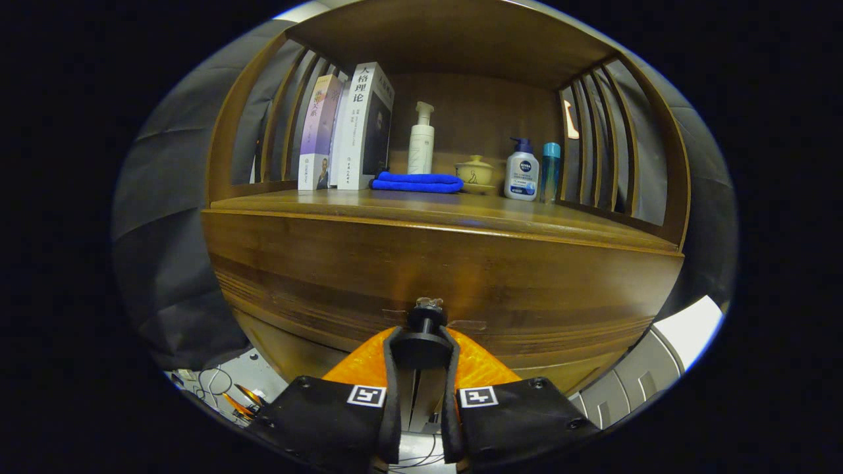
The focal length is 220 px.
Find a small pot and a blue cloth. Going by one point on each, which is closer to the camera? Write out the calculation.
Small pot: at (472, 170), depth ~ 35.7 cm
Blue cloth: at (425, 183), depth ~ 31.4 cm
Comparison: 31.4 < 35.7
Closer: blue cloth
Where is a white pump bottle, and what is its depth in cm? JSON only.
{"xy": [419, 155], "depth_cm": 34.7}
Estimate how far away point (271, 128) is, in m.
0.21
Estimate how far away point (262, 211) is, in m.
0.14
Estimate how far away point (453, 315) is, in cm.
14.3
